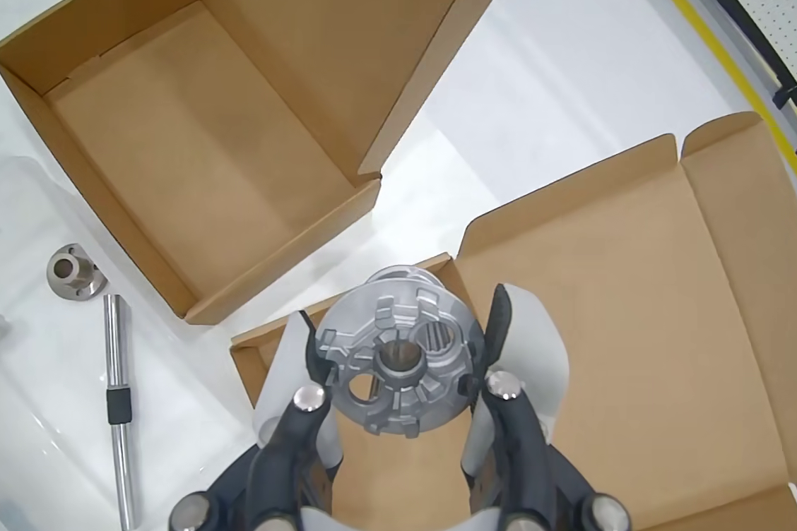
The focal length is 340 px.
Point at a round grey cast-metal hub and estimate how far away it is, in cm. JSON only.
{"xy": [398, 366], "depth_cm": 10.9}
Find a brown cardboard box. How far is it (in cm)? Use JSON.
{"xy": [646, 363], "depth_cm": 28.2}
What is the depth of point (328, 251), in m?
0.36
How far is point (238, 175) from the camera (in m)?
0.34
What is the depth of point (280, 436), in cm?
7.8
